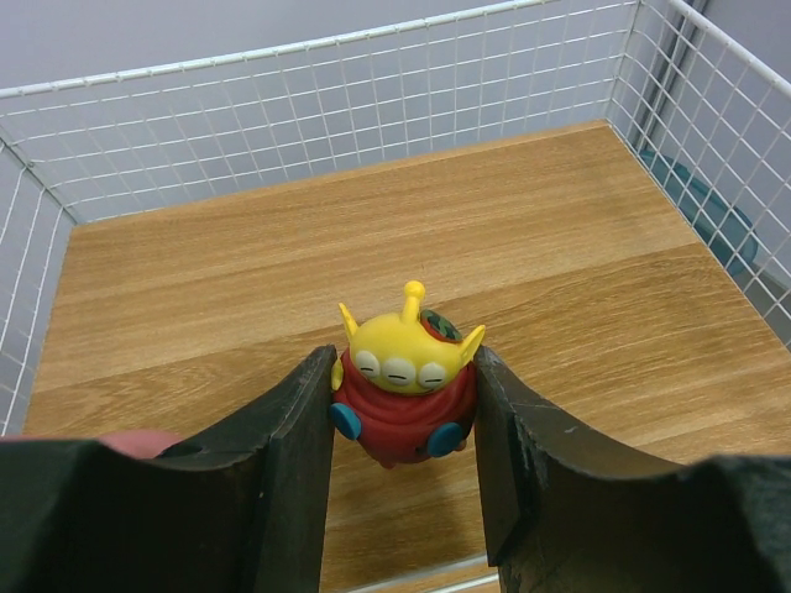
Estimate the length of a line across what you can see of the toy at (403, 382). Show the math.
True size ≈ 4.9 cm
Endpoints: (395, 463), (415, 281)
Size in the image = √((415 - 395)² + (463 - 281)²) = 183 px
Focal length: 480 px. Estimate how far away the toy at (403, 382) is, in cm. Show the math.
Distance from the camera = focal length · true size / size in the image = 480 · 4.9 / 183 = 12.9 cm
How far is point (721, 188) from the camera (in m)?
0.76
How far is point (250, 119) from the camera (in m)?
0.46
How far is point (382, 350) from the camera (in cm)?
11.6
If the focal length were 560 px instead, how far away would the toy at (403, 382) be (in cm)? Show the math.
Distance from the camera = focal length · true size / size in the image = 560 · 4.9 / 183 = 15.0 cm
